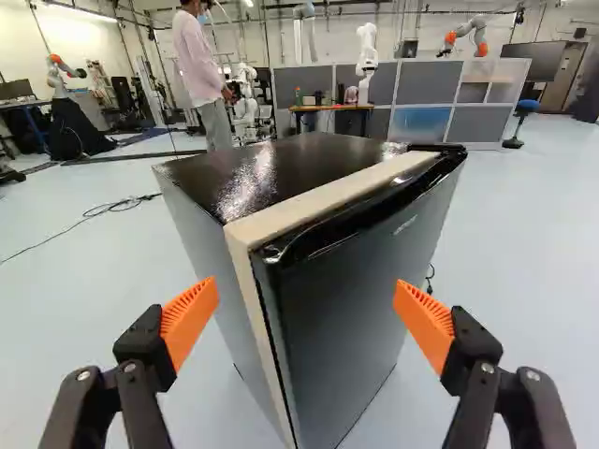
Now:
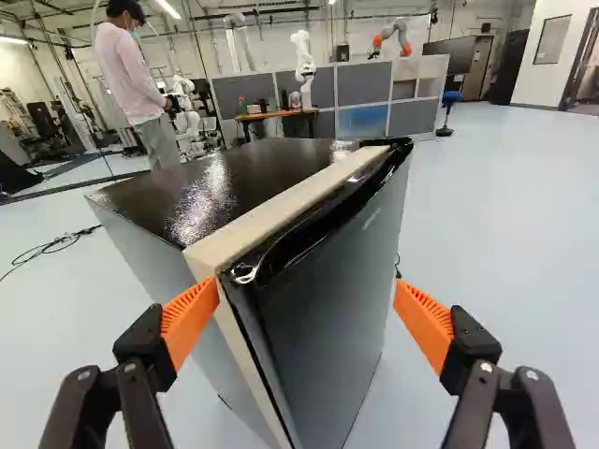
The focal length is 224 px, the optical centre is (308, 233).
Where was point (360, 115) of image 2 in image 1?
[419, 116]
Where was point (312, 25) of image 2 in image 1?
[381, 18]
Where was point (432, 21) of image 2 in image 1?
[517, 21]
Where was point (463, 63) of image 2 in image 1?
[547, 70]
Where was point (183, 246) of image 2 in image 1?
[224, 222]
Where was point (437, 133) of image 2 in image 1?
[504, 144]
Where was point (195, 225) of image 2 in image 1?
[237, 206]
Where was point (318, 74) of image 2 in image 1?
[380, 69]
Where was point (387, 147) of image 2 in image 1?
[437, 154]
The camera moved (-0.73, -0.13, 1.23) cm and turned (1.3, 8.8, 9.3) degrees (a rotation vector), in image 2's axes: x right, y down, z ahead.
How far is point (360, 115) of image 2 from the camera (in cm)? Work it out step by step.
In image 1: (419, 116)
Lens distortion: small
Without the rotation = (419, 116) rotated by (-1.3, -8.8, -9.3) degrees = (360, 116)
Parallax in y = 116 - 115 = 1 px, too small to triangulate
Depth ≈ 347.9 cm
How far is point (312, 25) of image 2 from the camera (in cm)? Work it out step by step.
In image 1: (381, 18)
Lens distortion: too large to triangulate
Depth ≈ 676.3 cm
